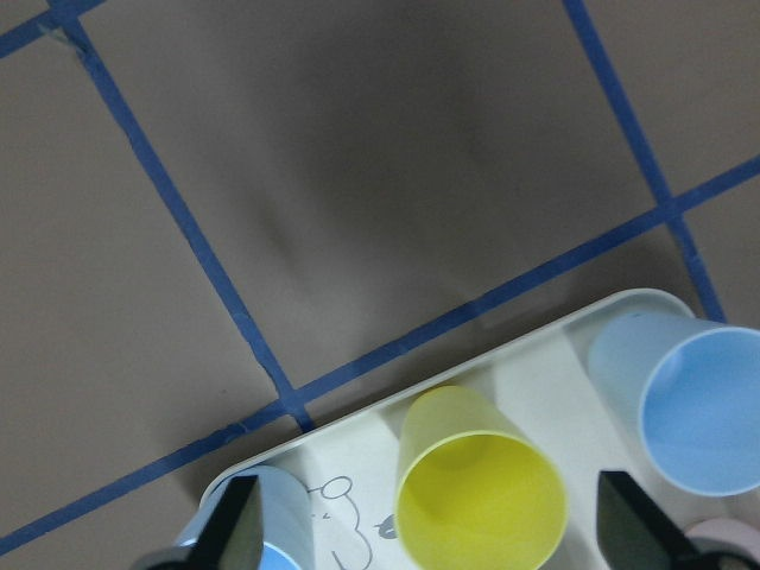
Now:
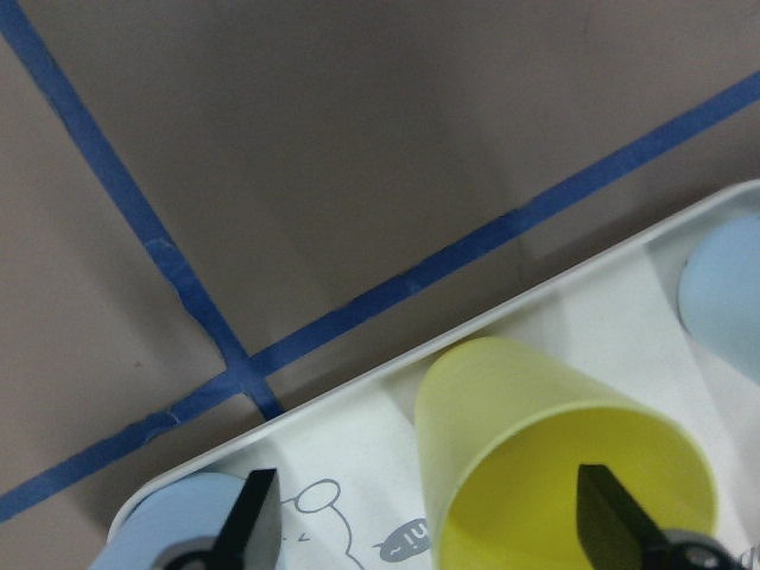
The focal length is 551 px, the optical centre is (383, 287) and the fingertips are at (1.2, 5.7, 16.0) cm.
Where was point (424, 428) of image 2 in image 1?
[399, 443]
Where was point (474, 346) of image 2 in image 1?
[441, 391]
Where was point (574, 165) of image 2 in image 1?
[512, 273]
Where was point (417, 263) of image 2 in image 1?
[405, 334]
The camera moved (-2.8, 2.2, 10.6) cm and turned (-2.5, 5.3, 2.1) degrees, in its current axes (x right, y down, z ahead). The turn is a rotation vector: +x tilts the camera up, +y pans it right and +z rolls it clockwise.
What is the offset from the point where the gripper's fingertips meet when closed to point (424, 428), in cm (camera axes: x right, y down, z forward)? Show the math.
Same point in image 1: (399, 443)
Lens distortion: small
Corrected for the turn = (399, 443) rotated by (2.5, -5.3, -2.1) degrees = (353, 418)
Shift in x = 353 - 424 = -71 px
Pixels from centre = 353 - 383 = -30 px
Depth = (focal length · move right - pixels from centre · move ahead) / shift = (551 · (-2.8) - (-30) · 10.6) / (-71) = (-1542.8 - (-318)) / (-71) = -1224.8 / (-71) = 17.3 cm
Right of the camera = (x - centre x) · depth / focal length = (424 - 383) · 17.3 / 551 = 1.3 cm
Down from the camera = (y - centre y) · depth / focal length = (428 - 287) · 17.3 / 551 = 4.4 cm
From the fingertips = (right, down, depth) - fingertips = (1.3, 4.4, 17.3) - (1.2, 5.7, 16.0) = (0.1, -1.3, 1.3) cm
If I closed now, would that point be between the fingertips? maybe
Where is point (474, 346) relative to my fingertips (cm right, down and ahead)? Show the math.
Same point in image 1: (441, 391)
Lens distortion: small
Corrected for the turn = (441, 391) rotated by (2.5, -5.3, -2.1) degrees = (393, 365)
Shift in x = 393 - 474 = -81 px
Pixels from centre = 393 - 383 = 10 px
Depth = (focal length · move right - pixels from centre · move ahead) / shift = (551 · (-2.8) - 10 · 10.6) / (-81) = (-1542.8 - 106) / (-81) = -1648.8 / (-81) = 20.4 cm
Right of the camera = (x - centre x) · depth / focal length = (474 - 383) · 20.4 / 551 = 3.4 cm
Down from the camera = (y - centre y) · depth / focal length = (346 - 287) · 20.4 / 551 = 2.2 cm
From the fingertips = (right, down, depth) - fingertips = (3.4, 2.2, 20.4) - (1.2, 5.7, 16.0) = (2.2, -3.5, 4.4) cm
If I closed now, would that point be between the fingertips? no
